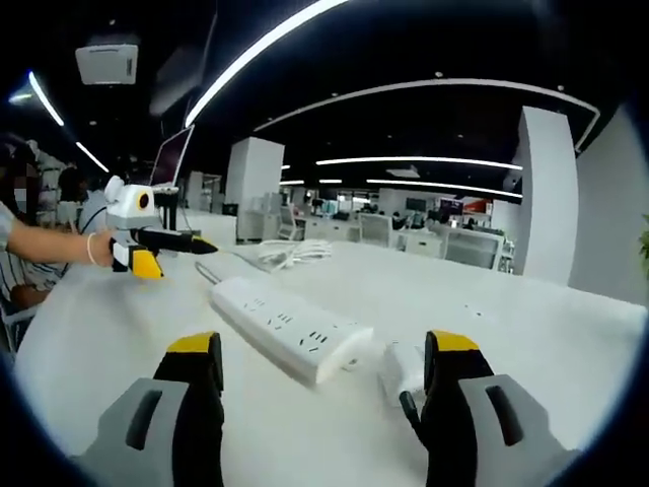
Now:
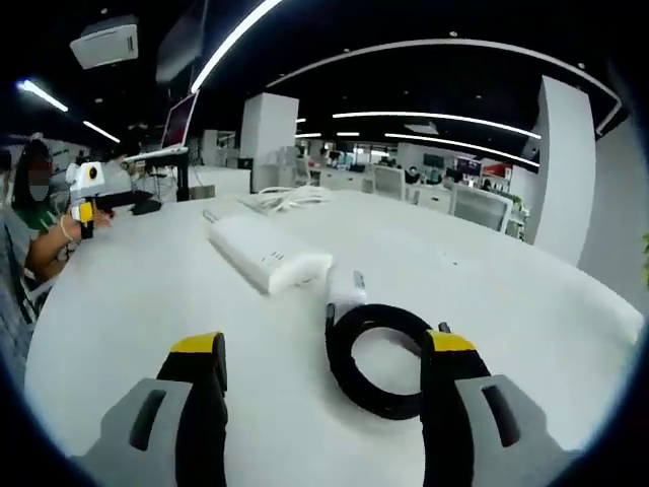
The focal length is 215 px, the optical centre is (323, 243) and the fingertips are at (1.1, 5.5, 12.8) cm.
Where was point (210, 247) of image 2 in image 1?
[214, 314]
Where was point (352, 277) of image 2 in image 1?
[418, 356]
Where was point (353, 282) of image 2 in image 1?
[422, 365]
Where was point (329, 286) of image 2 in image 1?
[398, 371]
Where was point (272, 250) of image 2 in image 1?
[309, 329]
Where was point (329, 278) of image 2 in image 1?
[393, 364]
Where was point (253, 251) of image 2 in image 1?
[282, 328]
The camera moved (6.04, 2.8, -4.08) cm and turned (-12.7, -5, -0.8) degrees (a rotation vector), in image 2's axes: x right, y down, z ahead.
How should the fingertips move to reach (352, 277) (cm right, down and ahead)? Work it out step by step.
Match in image 1: (418, 356)
Lens distortion: too large to triangulate
Depth ≈ 18.8 cm
Right of the camera = (x - centre x) * depth / focal length = (352 - 323) * 18.8 / 215 = 2.5 cm
Down from the camera = (y - centre y) * depth / focal length = (277 - 243) * 18.8 / 215 = 3.0 cm
From the fingertips = (right, down, depth) - fingertips = (2.5, 3.0, 18.8) - (1.1, 5.5, 12.8) = (1.4, -2.5, 6.0) cm
Would closing now pinch that exact spot? no
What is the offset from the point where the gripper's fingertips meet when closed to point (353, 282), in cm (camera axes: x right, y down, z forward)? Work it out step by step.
Match in image 1: (422, 365)
Lens distortion: too large to triangulate
Depth ≈ 18.0 cm
Right of the camera ≈ 2.6 cm
Down from the camera ≈ 3.4 cm
From the fingertips = (right, down, depth) - fingertips = (2.6, 3.4, 18.0) - (1.1, 5.5, 12.8) = (1.5, -2.1, 5.2) cm
Would closing now pinch that exact spot? no
